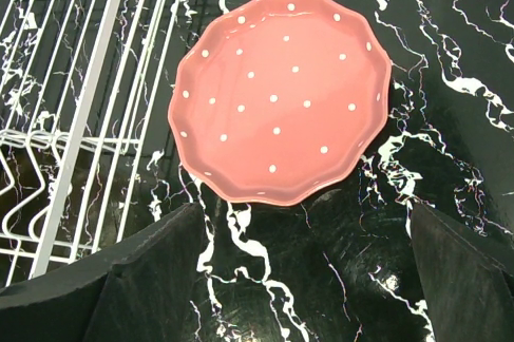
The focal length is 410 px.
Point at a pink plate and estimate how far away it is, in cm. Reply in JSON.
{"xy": [279, 106], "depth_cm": 36.2}
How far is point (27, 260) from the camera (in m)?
0.39
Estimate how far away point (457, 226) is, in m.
0.12
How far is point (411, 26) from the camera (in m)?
0.36
